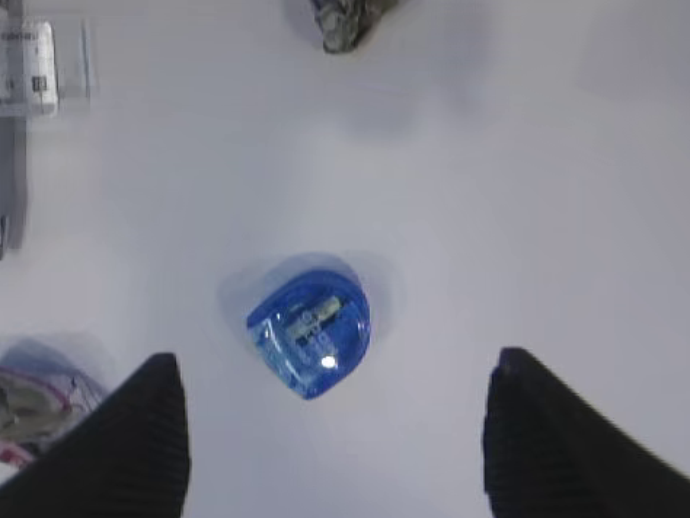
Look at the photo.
<question>How far is the surface at (121, 85) from the surface at (610, 301)?</question>
<answer>approx 18.9 centimeters</answer>
<question>From this vantage point, how far off is the surface at (121, 85)?</question>
<answer>It's 24.7 centimeters away.</answer>
<question>what is distance between the surface at (524, 237) and the surface at (296, 69)</question>
<answer>Best guess: 10.0 centimeters.</answer>
